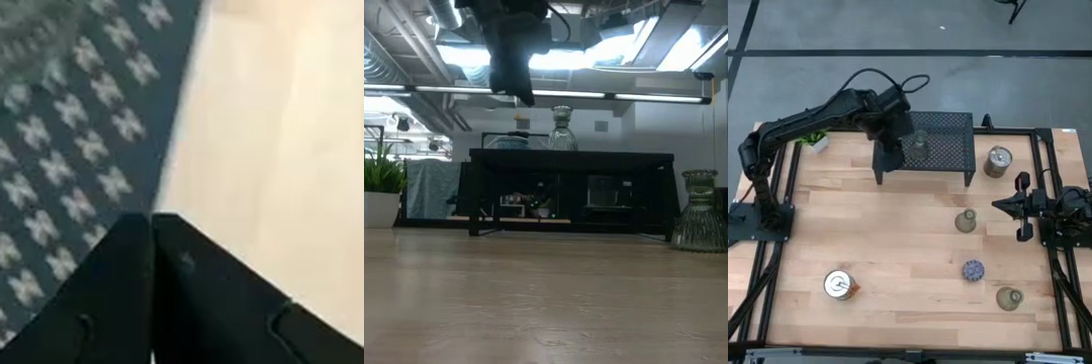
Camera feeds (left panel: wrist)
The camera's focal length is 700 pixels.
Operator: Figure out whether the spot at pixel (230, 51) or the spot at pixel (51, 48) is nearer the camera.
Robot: The spot at pixel (51, 48) is nearer.
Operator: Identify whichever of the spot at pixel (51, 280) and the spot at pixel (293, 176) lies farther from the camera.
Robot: The spot at pixel (293, 176), I'd say.
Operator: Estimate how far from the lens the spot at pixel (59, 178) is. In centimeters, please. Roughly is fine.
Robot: About 19 cm.
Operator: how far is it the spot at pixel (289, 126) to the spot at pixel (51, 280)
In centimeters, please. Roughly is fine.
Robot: approx 19 cm
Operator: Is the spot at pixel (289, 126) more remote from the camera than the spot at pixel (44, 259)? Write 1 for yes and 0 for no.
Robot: 1
